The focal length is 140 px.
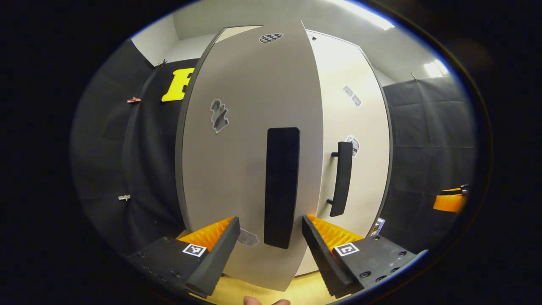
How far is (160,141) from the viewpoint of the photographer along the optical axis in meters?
0.623

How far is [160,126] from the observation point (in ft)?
2.032

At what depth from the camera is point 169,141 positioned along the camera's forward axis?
0.648 m

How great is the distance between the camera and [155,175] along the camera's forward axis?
0.605 metres

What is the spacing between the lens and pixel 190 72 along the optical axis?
66.0cm

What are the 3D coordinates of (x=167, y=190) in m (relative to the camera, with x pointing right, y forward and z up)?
(-0.641, 0.632, -0.255)

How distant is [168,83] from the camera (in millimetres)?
614

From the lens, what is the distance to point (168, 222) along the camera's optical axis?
613mm

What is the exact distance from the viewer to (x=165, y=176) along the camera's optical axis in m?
0.633

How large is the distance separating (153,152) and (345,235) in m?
0.942

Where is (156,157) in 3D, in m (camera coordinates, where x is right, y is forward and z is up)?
(-0.696, 0.612, -0.019)

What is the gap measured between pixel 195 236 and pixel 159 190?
847 mm

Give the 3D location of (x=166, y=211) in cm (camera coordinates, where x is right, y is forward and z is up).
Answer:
(-68.1, 61.8, -42.1)

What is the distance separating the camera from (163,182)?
0.626m

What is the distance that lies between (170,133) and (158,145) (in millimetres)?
116
